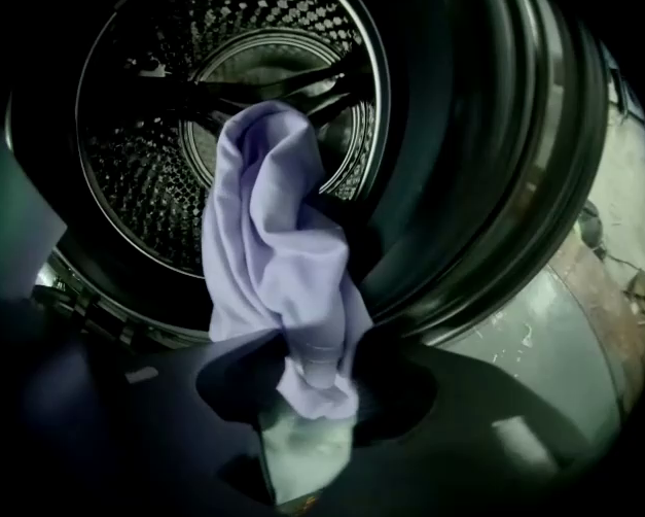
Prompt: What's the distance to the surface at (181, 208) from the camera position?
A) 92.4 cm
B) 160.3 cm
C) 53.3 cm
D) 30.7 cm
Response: D) 30.7 cm

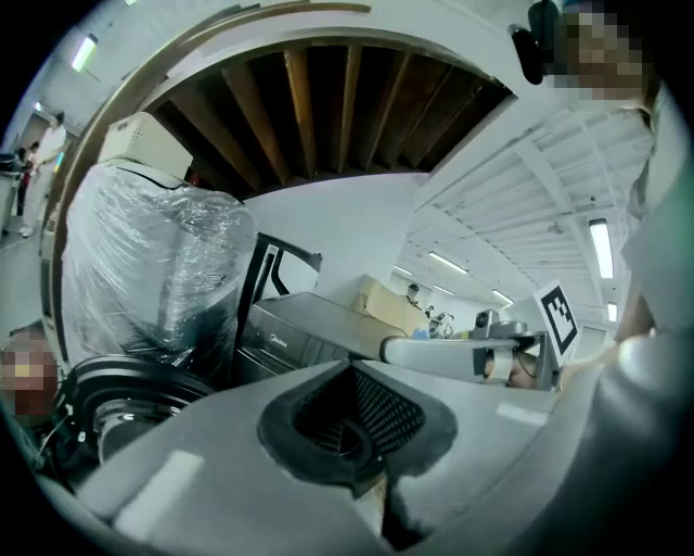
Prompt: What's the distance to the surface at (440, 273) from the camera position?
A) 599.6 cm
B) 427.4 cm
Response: B) 427.4 cm

